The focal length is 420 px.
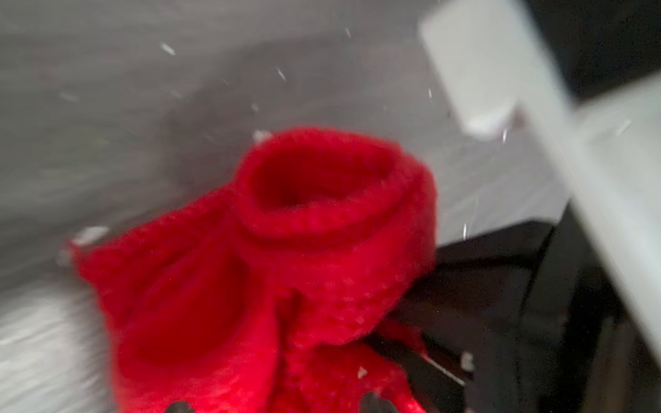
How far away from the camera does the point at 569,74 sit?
0.277 ft

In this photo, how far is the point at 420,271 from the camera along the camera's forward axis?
0.133 metres

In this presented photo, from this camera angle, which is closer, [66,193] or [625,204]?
[625,204]

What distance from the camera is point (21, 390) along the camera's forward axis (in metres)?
0.117

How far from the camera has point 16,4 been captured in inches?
3.99

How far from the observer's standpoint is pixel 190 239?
0.135 m

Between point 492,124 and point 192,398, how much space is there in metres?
0.100

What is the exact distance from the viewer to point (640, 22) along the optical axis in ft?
0.262

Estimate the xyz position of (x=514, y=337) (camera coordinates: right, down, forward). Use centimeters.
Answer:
(4.3, 2.9, 11.0)

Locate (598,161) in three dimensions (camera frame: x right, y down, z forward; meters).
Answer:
(0.050, -0.008, 0.090)

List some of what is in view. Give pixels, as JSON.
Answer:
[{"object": "knit", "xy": [244, 282]}]

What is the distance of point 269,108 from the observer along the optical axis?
0.556 ft

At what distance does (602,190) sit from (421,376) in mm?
77

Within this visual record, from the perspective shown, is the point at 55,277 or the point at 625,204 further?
the point at 55,277

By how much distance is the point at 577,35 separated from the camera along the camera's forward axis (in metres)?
0.083

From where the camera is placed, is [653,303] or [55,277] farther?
[55,277]

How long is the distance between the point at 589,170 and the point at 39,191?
0.136 meters
